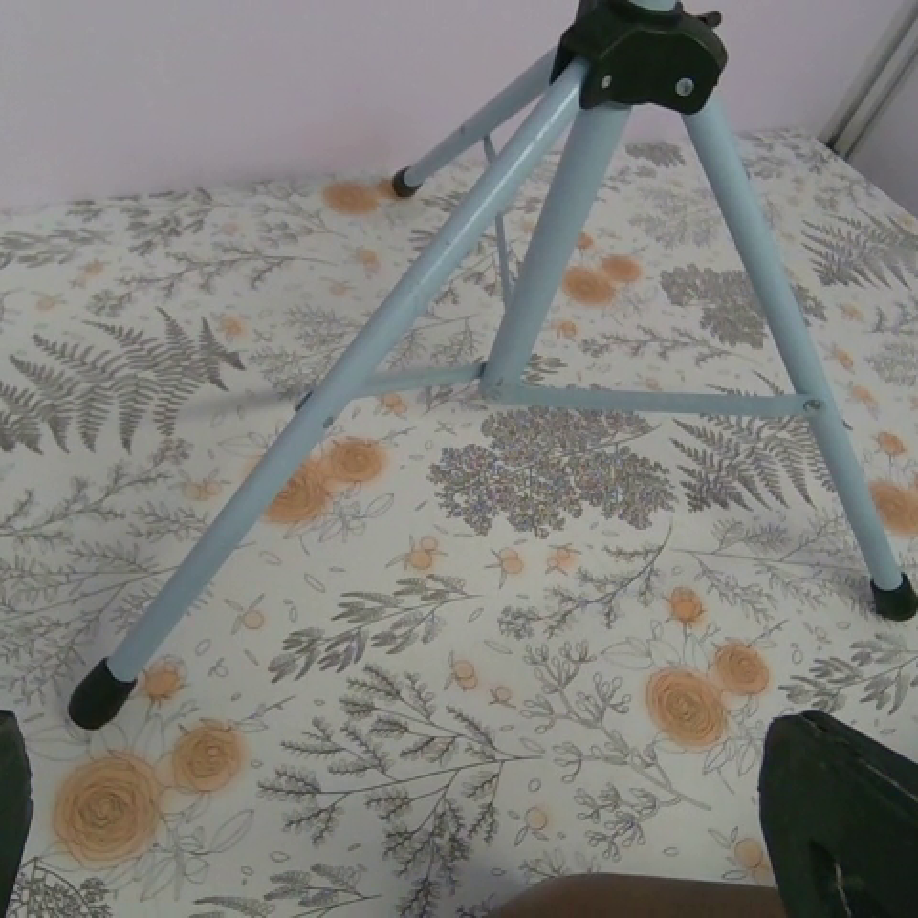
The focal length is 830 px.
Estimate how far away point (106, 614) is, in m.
0.367
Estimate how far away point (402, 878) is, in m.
0.320
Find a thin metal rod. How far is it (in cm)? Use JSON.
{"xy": [555, 109], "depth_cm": 28.2}
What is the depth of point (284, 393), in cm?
46.9
